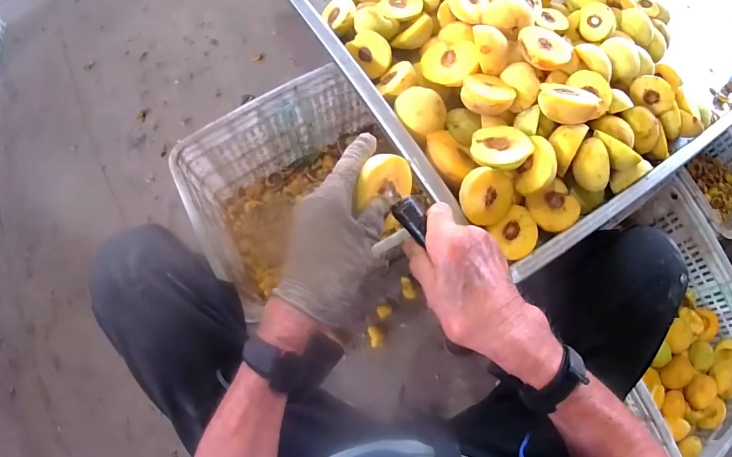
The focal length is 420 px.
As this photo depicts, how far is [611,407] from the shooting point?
0.933ft

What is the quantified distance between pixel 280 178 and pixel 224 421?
25.77 inches

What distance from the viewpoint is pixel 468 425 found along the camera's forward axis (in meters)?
0.460

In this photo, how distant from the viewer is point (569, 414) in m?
0.294

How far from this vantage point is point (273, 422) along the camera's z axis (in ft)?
1.057

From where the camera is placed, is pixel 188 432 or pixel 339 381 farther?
pixel 339 381

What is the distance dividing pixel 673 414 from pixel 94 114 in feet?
5.414

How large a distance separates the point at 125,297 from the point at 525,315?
37.2 cm

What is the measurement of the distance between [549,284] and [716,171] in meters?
0.775

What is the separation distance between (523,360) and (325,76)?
63.0cm

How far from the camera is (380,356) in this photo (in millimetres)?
820

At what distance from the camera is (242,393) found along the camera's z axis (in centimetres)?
31.4

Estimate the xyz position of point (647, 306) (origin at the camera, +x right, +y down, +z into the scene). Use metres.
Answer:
(0.328, 0.087, 0.403)

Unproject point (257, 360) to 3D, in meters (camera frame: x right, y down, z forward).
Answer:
(-0.088, 0.104, 0.315)

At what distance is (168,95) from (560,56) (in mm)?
1011

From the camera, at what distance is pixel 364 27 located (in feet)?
1.774

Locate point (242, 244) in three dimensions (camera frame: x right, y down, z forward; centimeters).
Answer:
(-24.3, 3.0, 79.5)

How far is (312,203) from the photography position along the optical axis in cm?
33.8

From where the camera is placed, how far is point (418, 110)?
1.593 ft
